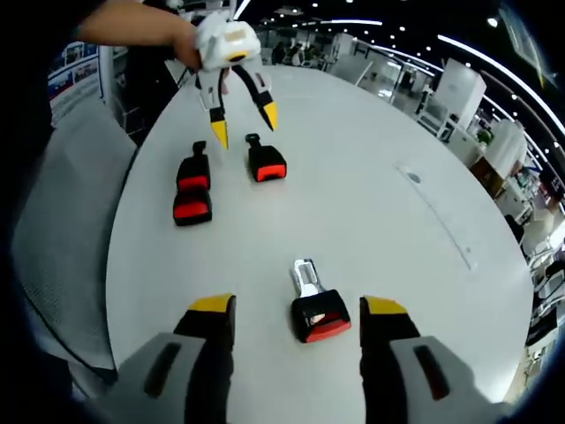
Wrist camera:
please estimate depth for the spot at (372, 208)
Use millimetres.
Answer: approximately 284 mm
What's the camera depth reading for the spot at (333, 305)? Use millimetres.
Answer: approximately 156 mm
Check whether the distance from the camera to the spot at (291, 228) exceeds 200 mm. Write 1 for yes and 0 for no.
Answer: 1
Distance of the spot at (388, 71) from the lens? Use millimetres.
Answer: approximately 3528 mm
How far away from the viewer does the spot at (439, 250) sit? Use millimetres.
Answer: approximately 249 mm
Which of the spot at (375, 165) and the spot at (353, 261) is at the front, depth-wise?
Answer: the spot at (353, 261)
